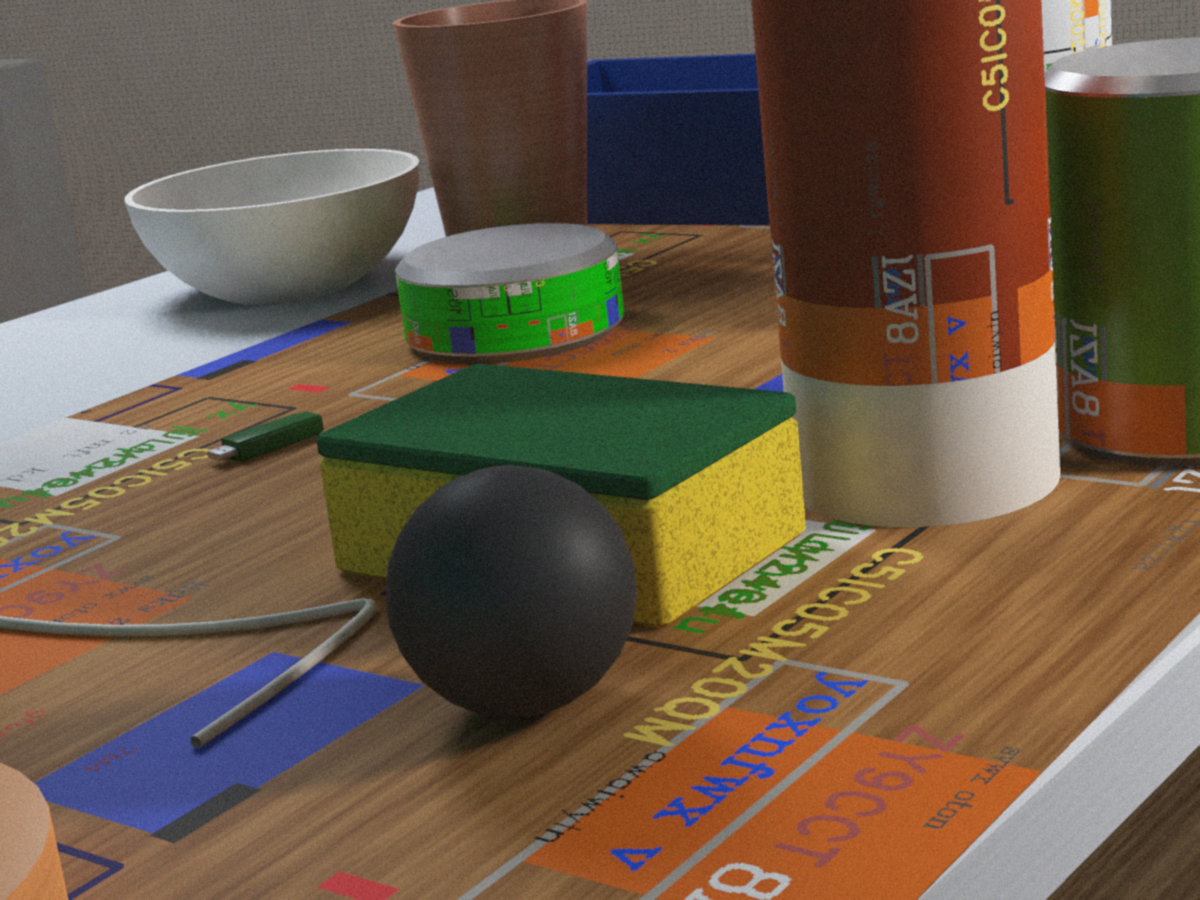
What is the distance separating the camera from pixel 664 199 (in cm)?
95.8

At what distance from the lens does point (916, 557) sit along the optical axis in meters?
0.537

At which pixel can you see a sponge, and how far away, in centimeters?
(609, 436), 53.1 centimeters

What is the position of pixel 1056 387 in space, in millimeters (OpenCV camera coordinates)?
(127, -17, 576)

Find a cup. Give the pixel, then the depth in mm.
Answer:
(501,110), 841 mm

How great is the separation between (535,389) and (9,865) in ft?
0.785

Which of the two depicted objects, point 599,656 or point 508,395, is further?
point 508,395

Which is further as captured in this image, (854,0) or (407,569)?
(854,0)

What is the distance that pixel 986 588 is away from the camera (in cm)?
51.3

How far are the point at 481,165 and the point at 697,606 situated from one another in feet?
1.223

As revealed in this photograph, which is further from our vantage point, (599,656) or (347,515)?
(347,515)

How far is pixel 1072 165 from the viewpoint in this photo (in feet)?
1.867

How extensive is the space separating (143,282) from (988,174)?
0.536 metres

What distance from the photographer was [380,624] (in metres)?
0.533

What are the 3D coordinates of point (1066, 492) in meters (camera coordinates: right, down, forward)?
(0.129, 0.012, 0.571)

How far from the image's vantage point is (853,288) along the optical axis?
21.35 inches

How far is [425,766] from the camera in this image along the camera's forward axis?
0.452 m

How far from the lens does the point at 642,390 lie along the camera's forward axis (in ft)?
1.860

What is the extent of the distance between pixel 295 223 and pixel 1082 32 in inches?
13.01
